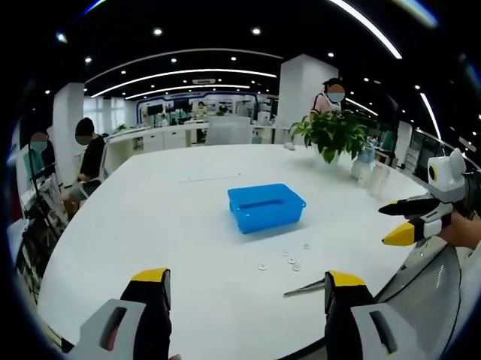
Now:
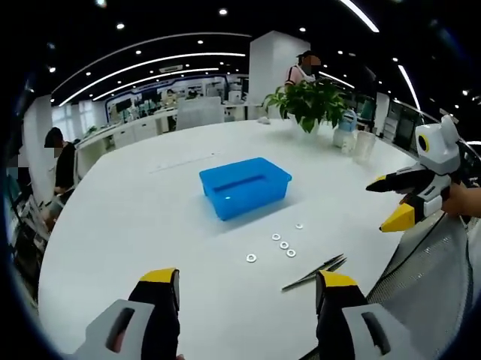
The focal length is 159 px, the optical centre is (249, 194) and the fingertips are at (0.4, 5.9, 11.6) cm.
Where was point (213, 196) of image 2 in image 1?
[238, 212]
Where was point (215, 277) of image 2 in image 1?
[229, 278]
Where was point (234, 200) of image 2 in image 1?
[255, 218]
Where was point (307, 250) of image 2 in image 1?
[311, 267]
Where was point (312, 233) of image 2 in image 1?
[317, 254]
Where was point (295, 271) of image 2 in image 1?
[298, 282]
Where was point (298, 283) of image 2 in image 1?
[298, 292]
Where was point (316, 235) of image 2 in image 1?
[321, 256]
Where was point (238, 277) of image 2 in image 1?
[249, 281]
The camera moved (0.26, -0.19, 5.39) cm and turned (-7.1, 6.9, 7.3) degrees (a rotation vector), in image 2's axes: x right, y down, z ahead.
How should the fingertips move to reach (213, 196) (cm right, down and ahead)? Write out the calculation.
Same point in image 1: (238, 212)
Lens distortion: small
Without the rotation = (238, 212) rotated by (7.1, -6.9, -7.3) degrees = (220, 195)
Shift in x = 220 - 213 = 7 px, too small to triangulate
Depth: about 27.3 cm
Right of the camera = (x - centre x) * depth / focal length = (213 - 249) * 27.3 / 159 = -6.2 cm
Down from the camera = (y - centre y) * depth / focal length = (196 - 194) * 27.3 / 159 = 0.3 cm
From the fingertips = (right, down, depth) - fingertips = (-6.2, 0.3, 27.3) - (0.4, 5.9, 11.6) = (-6.6, -5.6, 15.7) cm
Between the fingers? no
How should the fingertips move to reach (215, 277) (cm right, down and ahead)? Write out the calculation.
Same point in image 1: (229, 278)
Lens distortion: too large to triangulate
Depth: about 20.5 cm
Right of the camera: about -4.9 cm
Down from the camera: about 12.0 cm
From the fingertips = (right, down, depth) - fingertips = (-4.9, 12.0, 20.5) - (0.4, 5.9, 11.6) = (-5.3, 6.1, 8.9) cm
Between the fingers? no
